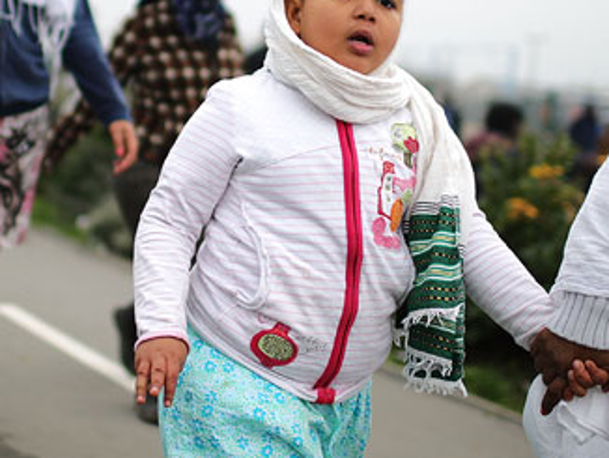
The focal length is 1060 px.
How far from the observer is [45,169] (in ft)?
14.3

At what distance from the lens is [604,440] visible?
7.59 ft

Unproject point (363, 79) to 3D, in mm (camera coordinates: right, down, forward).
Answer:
(132, -336, 2364)

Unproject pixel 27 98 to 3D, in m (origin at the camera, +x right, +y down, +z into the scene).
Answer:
(-1.00, -0.47, 3.79)

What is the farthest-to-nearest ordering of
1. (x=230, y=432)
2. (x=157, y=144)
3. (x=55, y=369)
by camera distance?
(x=55, y=369) → (x=157, y=144) → (x=230, y=432)

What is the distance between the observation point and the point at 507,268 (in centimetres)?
254

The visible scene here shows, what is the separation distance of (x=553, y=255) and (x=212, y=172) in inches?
156

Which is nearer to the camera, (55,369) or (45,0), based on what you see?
(45,0)

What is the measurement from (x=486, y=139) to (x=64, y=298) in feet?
12.0

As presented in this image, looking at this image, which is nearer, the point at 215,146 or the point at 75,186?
the point at 215,146

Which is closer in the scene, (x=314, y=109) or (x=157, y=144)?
(x=314, y=109)

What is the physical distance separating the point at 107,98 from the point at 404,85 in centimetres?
188

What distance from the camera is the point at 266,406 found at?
2299mm

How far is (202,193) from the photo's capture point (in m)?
2.42

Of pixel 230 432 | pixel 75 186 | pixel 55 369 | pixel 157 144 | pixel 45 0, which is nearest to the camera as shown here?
pixel 230 432

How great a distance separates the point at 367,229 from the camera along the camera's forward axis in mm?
2370

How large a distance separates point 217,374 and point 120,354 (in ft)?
11.3

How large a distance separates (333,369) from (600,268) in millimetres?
623

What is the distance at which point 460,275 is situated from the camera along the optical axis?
7.98ft

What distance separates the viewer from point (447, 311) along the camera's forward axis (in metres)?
2.40

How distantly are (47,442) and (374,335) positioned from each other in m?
2.63

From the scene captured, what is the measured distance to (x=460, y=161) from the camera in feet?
8.45

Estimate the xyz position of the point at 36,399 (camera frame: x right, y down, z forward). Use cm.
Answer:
(-130, 82, 524)
